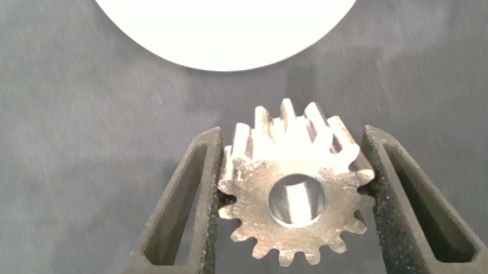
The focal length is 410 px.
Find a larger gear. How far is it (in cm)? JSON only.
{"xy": [295, 172], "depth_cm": 10.0}
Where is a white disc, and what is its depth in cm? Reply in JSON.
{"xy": [224, 15], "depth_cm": 18.0}
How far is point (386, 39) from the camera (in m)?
0.185
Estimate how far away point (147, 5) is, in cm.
18.1
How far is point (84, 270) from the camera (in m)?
0.218
